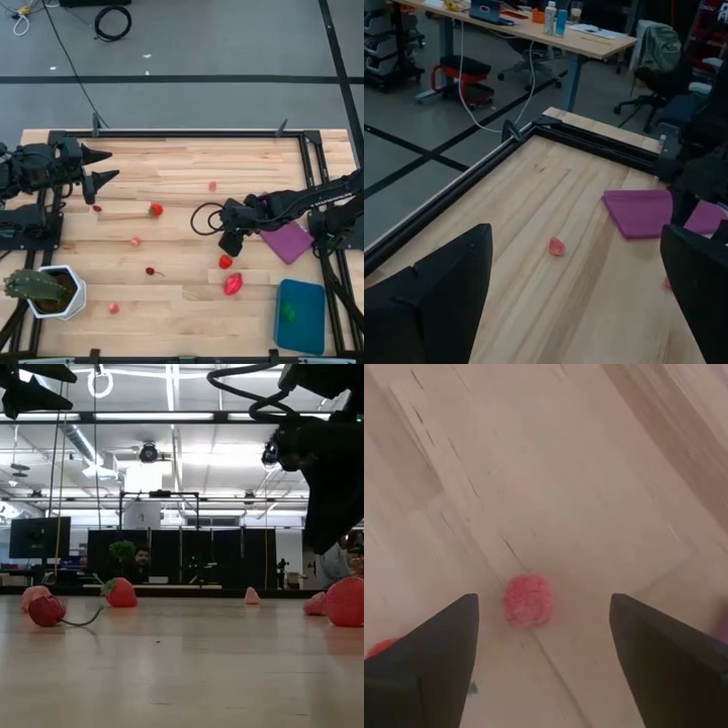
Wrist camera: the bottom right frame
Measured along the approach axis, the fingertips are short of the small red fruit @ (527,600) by 59 millimetres.
